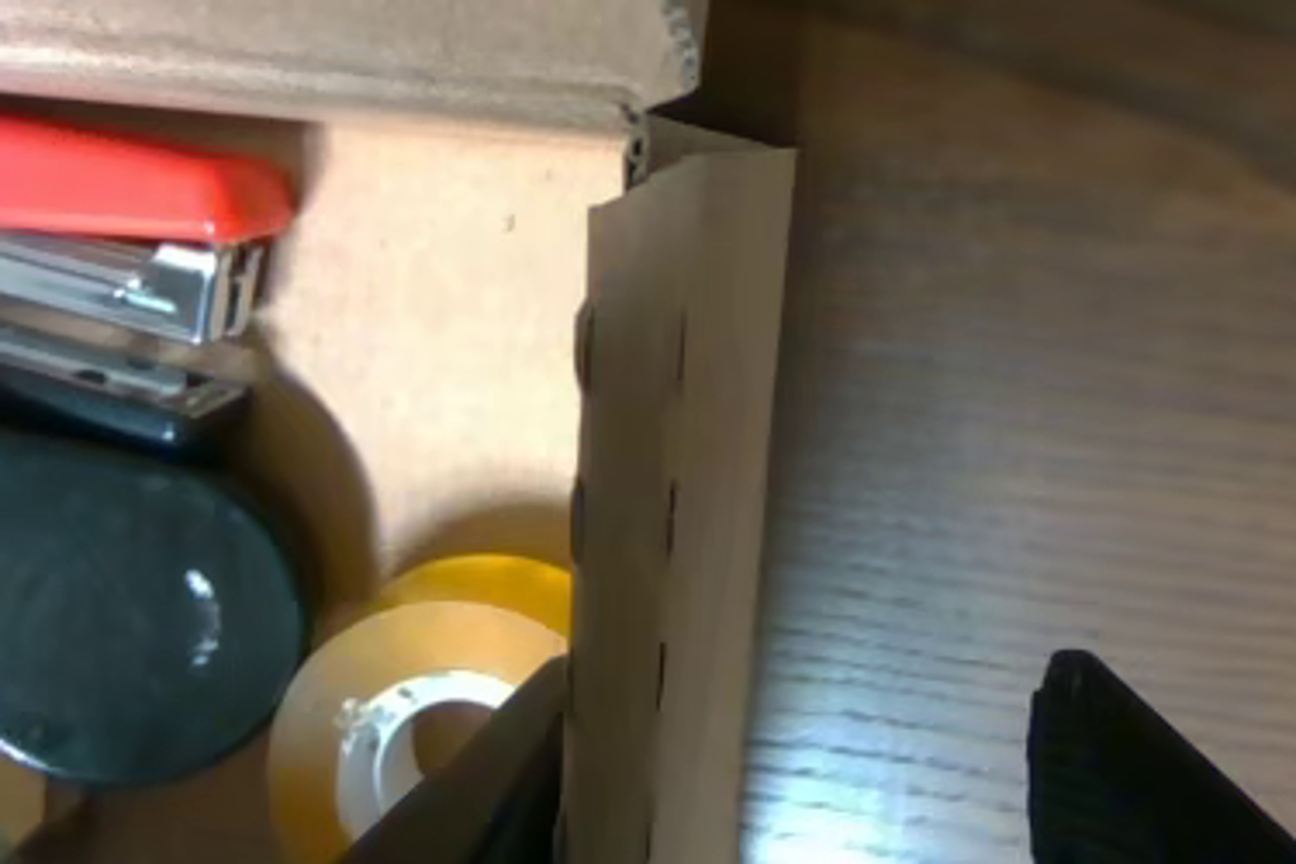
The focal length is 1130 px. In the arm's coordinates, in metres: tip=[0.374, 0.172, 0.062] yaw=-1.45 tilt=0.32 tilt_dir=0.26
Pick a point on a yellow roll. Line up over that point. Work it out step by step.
Yellow roll: at (426, 654)
Going straight down, the gripper lands at: (834, 513)
Offset right in the image: about -0.055 m
Offset up in the image: about -0.015 m
Image right, in the arm's axes = (cos(yaw), sin(yaw)) = (cos(-1.45), sin(-1.45)) = (0.121, -0.993)
Image up, in the arm's axes = (-sin(yaw), cos(yaw)) = (0.993, 0.121)
Move = offset right * image right + offset up * image up = -0.055 * (0.121, -0.993) + (-0.015) * (0.993, 0.121) = (-0.022, 0.053) m
New position = tip + move = (0.374, 0.172) + (-0.022, 0.053) = (0.352, 0.225) m
Distance to move = sqrt((-0.022)^2 + 0.053^2) = 0.057 m
Already lined up (within 0.02 m)? 0.057 >= 0.02, so no
